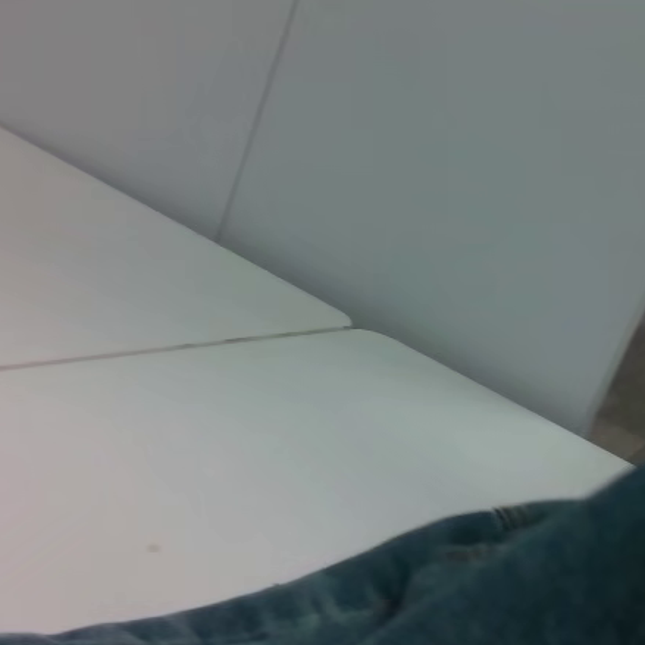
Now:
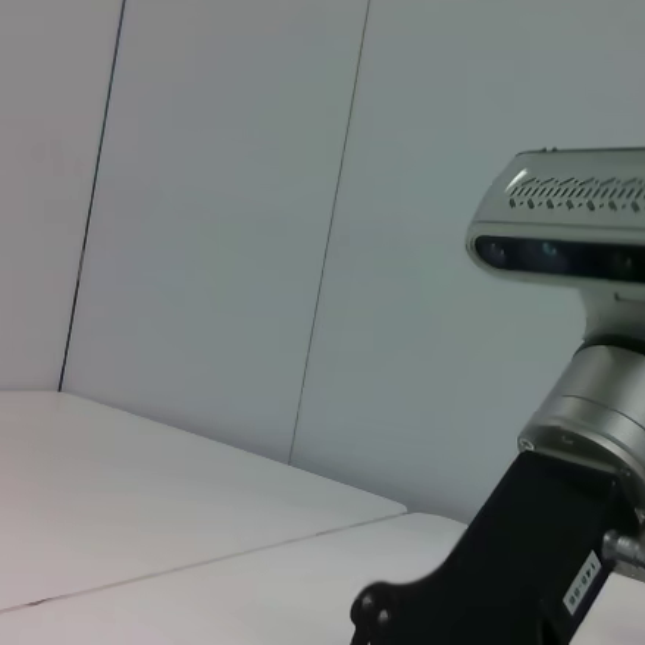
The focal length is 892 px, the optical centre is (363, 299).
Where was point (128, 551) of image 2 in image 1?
out of view
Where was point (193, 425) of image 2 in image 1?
[105, 171]
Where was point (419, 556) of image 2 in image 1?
[356, 391]
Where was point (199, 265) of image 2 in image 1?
out of view
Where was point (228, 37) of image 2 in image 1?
out of view
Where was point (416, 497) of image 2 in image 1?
[365, 308]
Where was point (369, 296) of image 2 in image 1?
[351, 42]
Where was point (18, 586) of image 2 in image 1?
out of view
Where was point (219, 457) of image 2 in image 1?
[127, 217]
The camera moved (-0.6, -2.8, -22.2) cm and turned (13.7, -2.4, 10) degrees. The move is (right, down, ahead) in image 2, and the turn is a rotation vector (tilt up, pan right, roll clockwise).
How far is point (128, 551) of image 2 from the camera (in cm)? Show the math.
Same point in image 1: out of view, so can't triangulate
Depth ≈ 66.7 cm
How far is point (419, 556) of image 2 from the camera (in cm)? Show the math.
Same point in image 1: (356, 391)
Lens distortion: small
Without the rotation = (356, 391) rotated by (-13.7, 2.4, -10) degrees = (430, 612)
Disparity in y = 612 - 556 = 56 px
Pixels from centre = 612 - 299 = 313 px
Depth = (focal length × move down - pixels from centre × move ahead) / disparity = (892 × (-2.8) - 313 × (-22.2)) / 56 = (-2497.6 - (-6948.6)) / 56 = 4451 / 56 = 79.5 cm
